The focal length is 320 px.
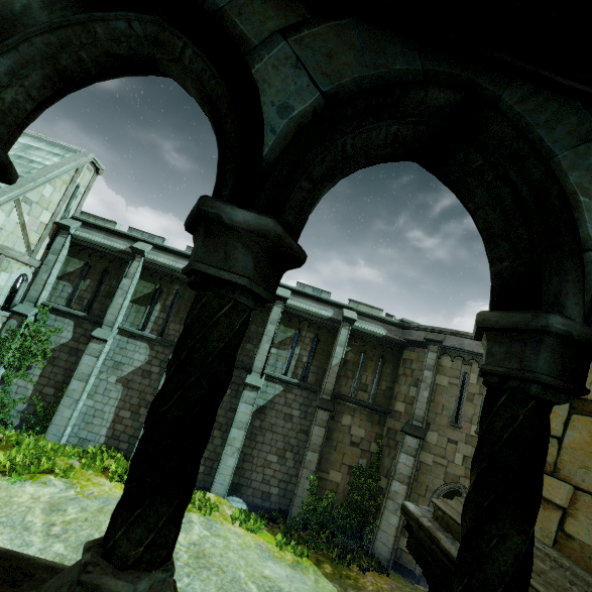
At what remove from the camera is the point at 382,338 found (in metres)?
16.8

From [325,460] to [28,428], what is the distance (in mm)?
13298

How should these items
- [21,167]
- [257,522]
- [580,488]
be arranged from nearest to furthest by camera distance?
[580,488]
[257,522]
[21,167]

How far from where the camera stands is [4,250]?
524 inches

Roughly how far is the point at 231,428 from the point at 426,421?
885 cm

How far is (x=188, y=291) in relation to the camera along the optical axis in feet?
53.7

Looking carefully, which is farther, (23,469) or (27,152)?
(27,152)

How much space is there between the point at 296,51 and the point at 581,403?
3664 millimetres

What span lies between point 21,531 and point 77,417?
20.7ft

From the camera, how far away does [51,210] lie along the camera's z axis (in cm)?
1529

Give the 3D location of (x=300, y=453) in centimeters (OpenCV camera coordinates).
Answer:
(18, 748, 1525)

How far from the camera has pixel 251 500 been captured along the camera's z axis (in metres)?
14.4

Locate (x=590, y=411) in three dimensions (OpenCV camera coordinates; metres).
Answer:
(2.57, 1.02, 2.82)

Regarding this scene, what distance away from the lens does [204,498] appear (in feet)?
41.4

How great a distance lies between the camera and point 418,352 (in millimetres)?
16311

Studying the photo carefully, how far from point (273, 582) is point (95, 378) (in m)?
11.2

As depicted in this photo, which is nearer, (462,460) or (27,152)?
(462,460)

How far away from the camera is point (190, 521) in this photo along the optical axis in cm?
1103

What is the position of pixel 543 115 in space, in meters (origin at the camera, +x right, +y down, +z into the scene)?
(0.77, -0.56, 1.01)

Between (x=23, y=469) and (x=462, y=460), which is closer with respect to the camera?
(x=23, y=469)

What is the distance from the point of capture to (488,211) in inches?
42.1

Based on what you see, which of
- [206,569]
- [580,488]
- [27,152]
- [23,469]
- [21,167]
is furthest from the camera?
[27,152]

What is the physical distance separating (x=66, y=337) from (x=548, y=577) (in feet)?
59.4
